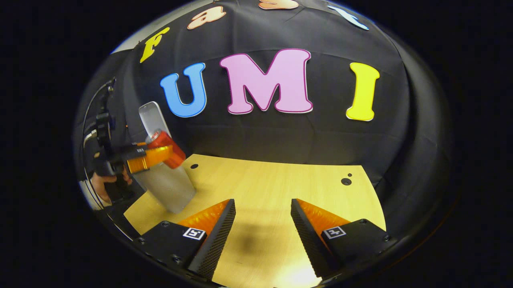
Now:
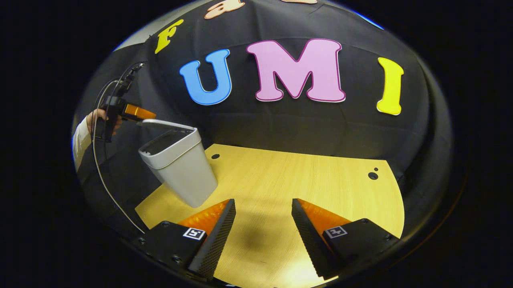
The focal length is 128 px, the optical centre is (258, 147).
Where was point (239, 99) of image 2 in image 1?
[214, 111]
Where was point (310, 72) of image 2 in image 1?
[277, 84]
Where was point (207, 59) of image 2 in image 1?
[184, 72]
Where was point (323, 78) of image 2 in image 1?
[290, 90]
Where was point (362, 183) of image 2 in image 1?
[335, 188]
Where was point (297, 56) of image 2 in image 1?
[266, 68]
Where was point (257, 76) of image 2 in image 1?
[228, 90]
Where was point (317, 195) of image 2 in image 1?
[287, 202]
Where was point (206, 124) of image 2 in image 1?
[185, 135]
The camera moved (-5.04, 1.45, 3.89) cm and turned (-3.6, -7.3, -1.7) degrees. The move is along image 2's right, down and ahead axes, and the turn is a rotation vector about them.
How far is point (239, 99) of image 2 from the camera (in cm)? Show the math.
Same point in image 1: (214, 111)
Lens distortion: too large to triangulate
Estimated depth ~ 54.6 cm
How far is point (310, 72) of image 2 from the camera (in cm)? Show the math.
Same point in image 1: (277, 84)
Lens distortion: too large to triangulate
Estimated depth ~ 36.1 cm
